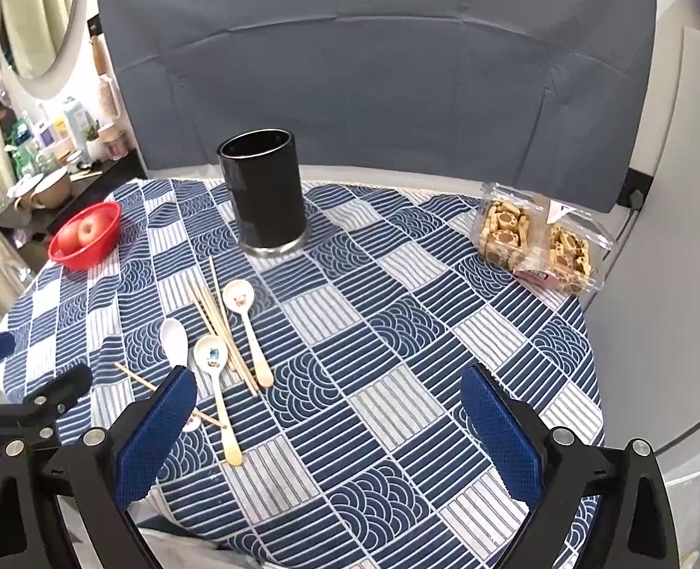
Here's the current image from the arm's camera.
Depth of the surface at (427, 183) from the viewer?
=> About 0.609 meters from the camera.
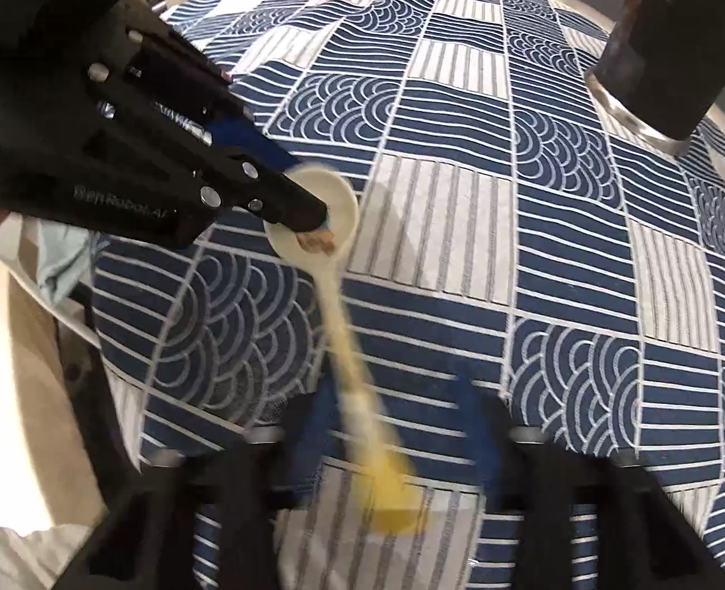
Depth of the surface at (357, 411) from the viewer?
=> About 0.125 meters from the camera.
